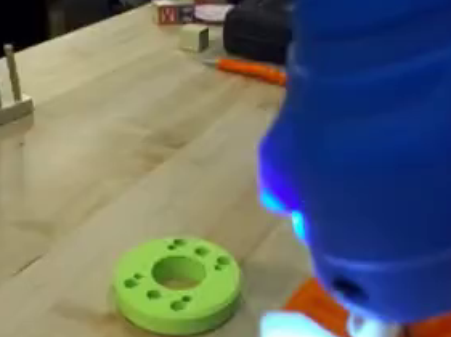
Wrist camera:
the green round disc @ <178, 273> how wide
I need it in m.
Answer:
0.09
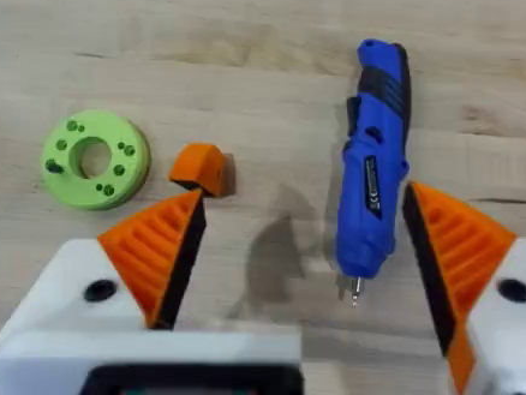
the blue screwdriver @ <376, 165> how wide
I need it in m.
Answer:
0.05
